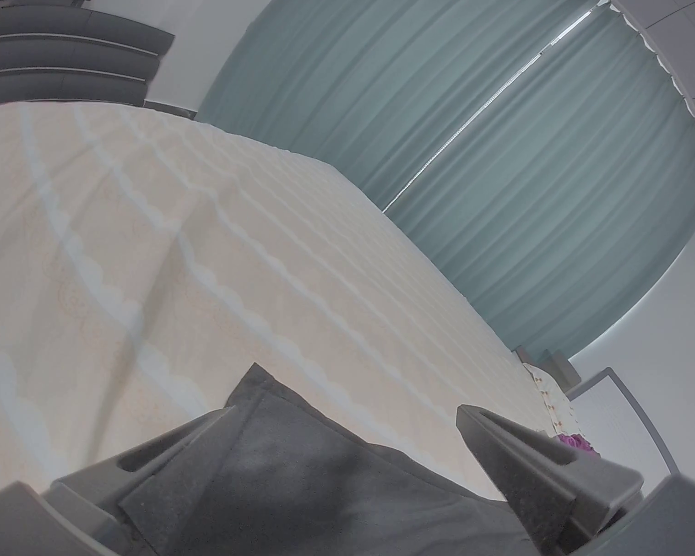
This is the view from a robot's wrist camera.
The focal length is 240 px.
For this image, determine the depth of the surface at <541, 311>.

128.9 cm

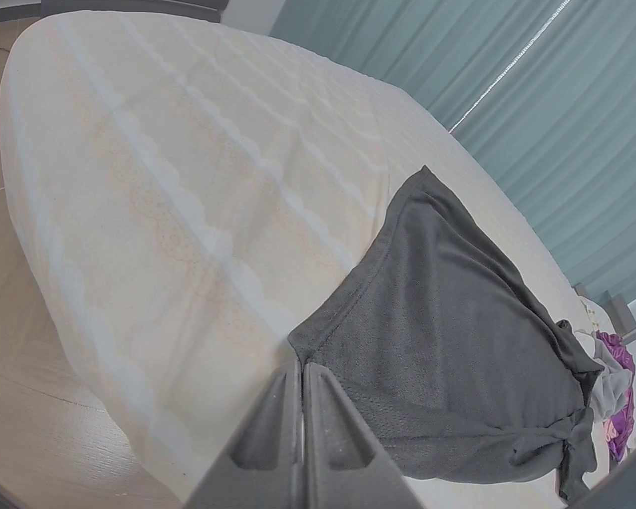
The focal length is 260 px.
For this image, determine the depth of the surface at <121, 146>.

13.2 cm

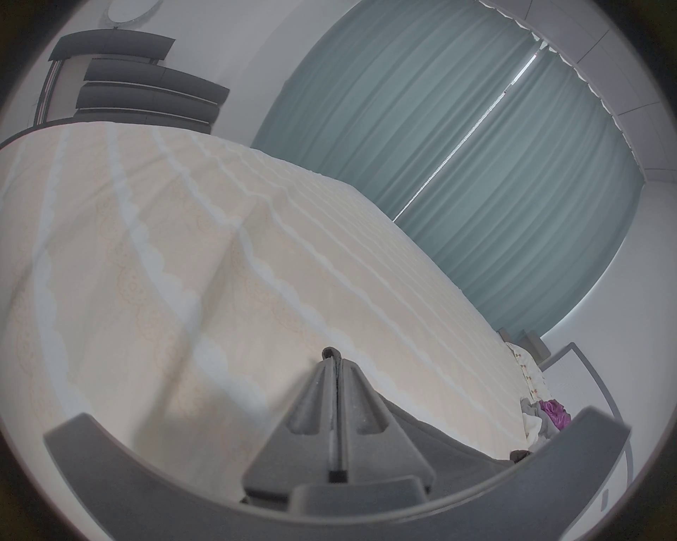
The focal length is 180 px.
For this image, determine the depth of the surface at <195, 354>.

7.1 cm

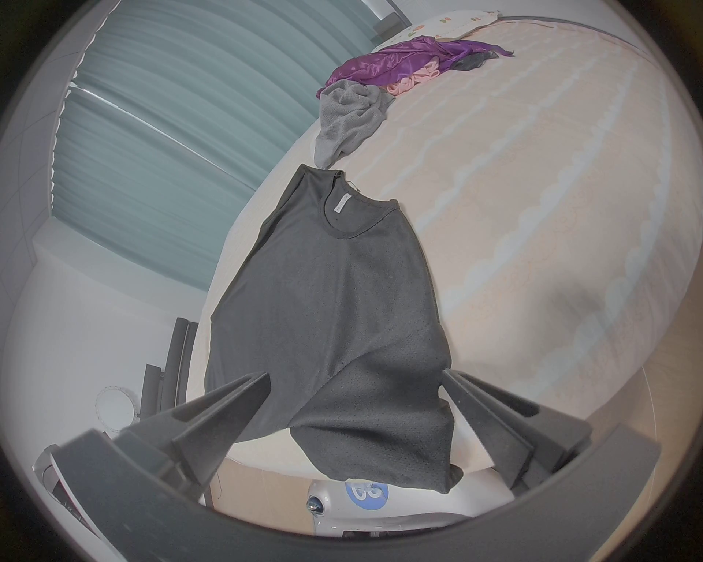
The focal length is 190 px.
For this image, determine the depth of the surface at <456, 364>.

10.8 cm

